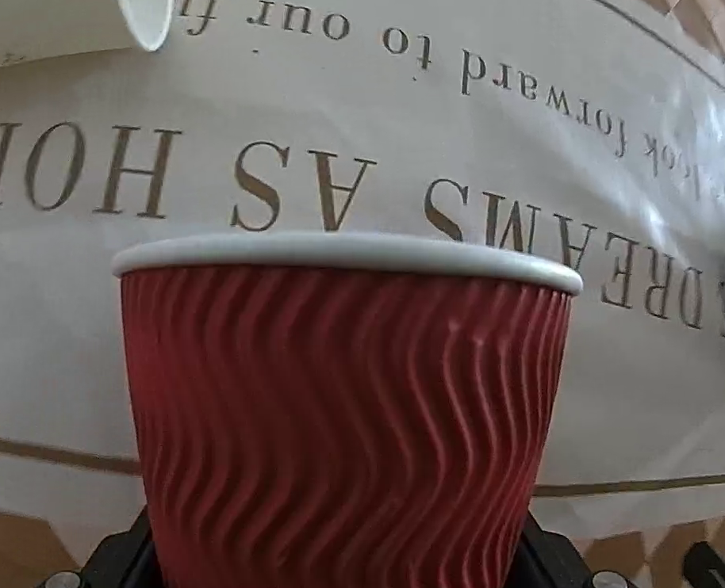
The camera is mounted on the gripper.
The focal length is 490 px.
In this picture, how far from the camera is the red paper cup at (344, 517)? 2.3 in
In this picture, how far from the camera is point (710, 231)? 8.1 in
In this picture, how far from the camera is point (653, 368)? 7.1 in
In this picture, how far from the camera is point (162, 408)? 2.6 in
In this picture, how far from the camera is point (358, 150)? 5.9 in
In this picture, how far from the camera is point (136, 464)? 4.8 in
